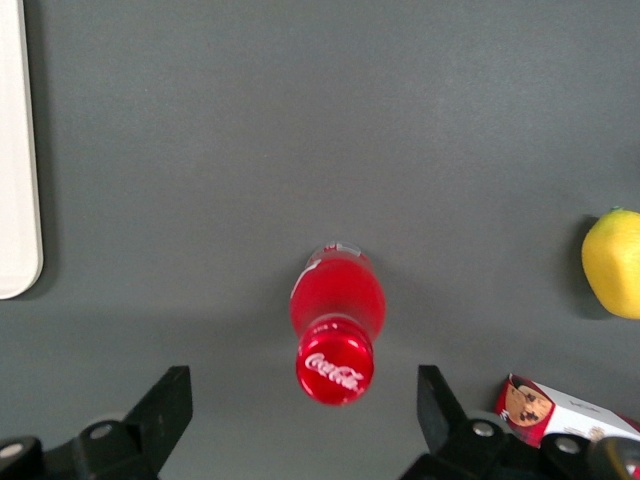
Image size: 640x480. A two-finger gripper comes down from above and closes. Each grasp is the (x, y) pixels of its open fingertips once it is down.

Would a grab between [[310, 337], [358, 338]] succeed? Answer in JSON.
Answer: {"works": false, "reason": "too_narrow"}

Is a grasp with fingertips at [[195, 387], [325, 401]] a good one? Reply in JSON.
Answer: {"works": false, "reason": "slips"}

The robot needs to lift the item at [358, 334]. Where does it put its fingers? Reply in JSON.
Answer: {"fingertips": [[275, 340], [393, 335]]}

